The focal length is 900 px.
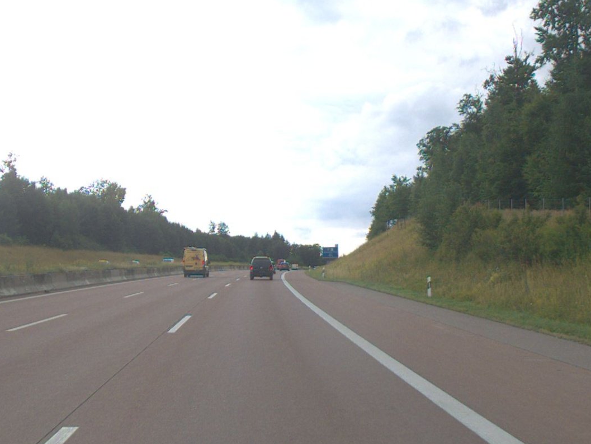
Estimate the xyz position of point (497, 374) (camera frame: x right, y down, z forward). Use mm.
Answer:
(2781, 2006, 12536)

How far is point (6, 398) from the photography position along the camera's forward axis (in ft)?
31.8

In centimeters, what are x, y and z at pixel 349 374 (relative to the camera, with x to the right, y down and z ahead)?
(73, 198, 1228)

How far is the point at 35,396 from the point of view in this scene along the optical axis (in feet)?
32.7

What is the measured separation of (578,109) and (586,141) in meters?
3.35

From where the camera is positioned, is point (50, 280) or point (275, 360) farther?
point (50, 280)

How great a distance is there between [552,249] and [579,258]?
5.95 ft

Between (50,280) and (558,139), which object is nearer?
(50,280)

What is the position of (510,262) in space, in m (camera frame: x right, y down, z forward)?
(9.46, 1.74, 40.29)

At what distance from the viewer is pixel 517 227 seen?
38.7 m

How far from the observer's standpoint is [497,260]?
146ft

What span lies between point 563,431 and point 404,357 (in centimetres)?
638

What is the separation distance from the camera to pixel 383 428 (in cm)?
834

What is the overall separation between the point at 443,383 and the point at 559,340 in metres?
7.53

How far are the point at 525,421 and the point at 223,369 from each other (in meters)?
5.01

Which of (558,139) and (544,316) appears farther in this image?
(558,139)

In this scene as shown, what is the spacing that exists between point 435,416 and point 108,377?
4633 millimetres

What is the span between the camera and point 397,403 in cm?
993

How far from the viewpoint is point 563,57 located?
75971 mm

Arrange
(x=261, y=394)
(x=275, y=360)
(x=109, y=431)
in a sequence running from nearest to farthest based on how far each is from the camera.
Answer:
(x=109, y=431) < (x=261, y=394) < (x=275, y=360)

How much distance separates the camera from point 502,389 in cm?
1099

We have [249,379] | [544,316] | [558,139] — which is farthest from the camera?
[558,139]

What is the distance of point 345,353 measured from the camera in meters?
15.2
